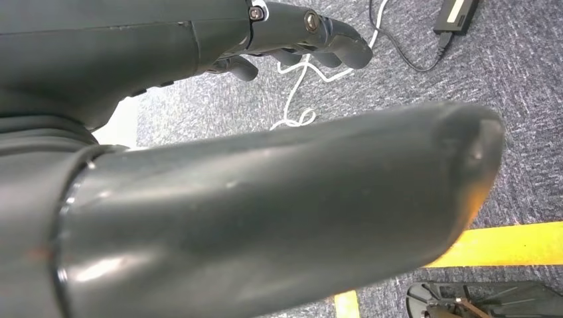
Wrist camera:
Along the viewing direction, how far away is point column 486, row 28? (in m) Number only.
0.499

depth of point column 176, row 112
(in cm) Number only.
101.2

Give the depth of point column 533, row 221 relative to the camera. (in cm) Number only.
43.4

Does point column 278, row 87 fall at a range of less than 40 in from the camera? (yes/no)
yes

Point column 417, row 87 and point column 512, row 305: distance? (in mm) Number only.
392

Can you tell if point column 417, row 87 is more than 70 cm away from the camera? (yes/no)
no

